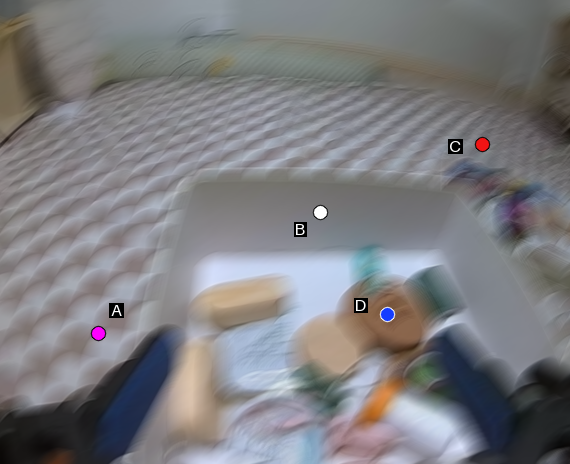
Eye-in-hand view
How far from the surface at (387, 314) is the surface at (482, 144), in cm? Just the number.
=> 66.6
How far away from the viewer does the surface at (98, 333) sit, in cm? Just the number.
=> 26.6
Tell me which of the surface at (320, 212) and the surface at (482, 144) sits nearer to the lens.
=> surface at (320, 212)
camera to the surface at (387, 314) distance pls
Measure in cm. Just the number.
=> 28.9
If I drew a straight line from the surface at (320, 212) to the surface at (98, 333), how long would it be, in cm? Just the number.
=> 27.2
